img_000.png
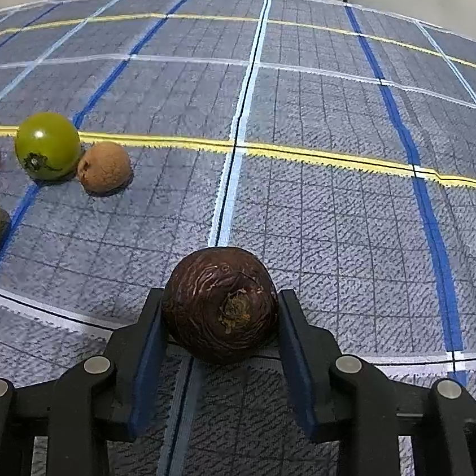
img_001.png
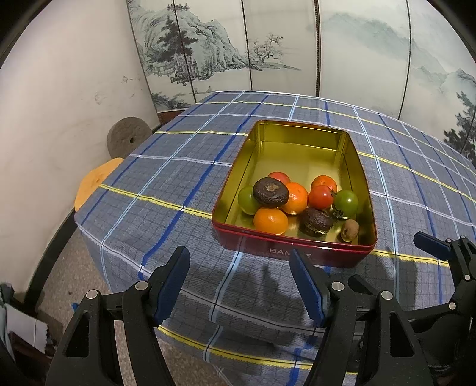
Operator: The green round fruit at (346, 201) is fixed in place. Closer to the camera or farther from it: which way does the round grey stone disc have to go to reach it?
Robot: closer
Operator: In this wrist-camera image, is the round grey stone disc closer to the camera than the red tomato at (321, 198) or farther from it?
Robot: farther
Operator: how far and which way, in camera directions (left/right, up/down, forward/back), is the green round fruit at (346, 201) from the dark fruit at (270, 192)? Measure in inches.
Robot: right 3.9, down 0.4, forward 0.2
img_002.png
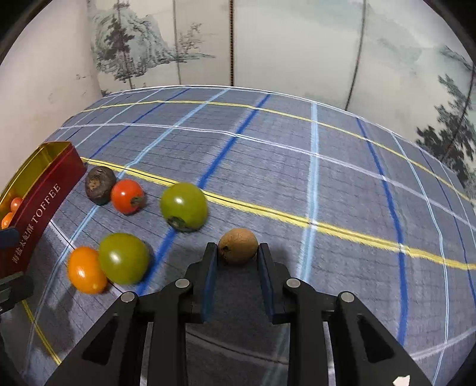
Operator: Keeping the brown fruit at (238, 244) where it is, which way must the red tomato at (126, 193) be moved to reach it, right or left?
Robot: right
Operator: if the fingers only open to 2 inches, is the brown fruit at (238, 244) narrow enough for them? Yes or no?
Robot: yes
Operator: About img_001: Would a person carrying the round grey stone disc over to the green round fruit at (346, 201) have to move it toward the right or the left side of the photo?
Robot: right
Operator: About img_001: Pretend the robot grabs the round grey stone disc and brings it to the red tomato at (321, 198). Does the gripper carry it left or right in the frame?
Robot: right
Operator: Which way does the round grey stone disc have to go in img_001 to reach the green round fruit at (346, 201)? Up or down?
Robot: down
